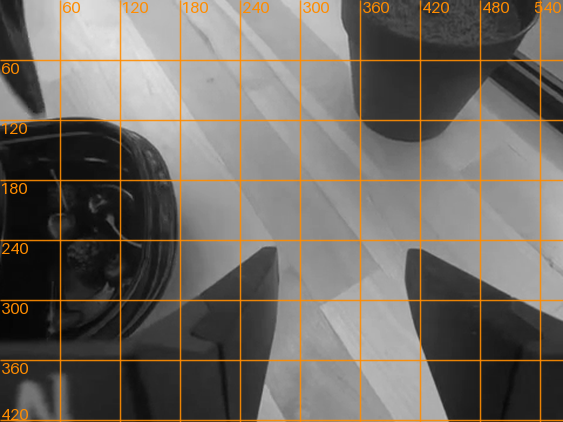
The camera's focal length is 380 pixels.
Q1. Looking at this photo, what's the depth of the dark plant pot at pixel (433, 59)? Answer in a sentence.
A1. From the viewpoint of this photo, the dark plant pot at pixel (433, 59) is 20.8 centimetres away.

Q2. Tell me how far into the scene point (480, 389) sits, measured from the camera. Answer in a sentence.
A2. From the viewpoint of this photo, point (480, 389) is 6.5 centimetres away.

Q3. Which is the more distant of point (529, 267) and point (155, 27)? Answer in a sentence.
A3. As for point (529, 267) and point (155, 27), the farther away is point (155, 27).

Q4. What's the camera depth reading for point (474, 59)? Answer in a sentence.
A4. Point (474, 59) is at a depth of 20.4 centimetres.

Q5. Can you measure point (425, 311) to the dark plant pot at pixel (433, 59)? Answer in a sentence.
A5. Point (425, 311) and the dark plant pot at pixel (433, 59) sit about 17.0 centimetres from each other.

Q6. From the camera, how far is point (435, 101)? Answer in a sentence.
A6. The distance from the camera to point (435, 101) is 24.3 centimetres.

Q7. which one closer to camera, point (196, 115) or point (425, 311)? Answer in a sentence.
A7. Out of point (196, 115) and point (425, 311), closest to the camera is point (425, 311).

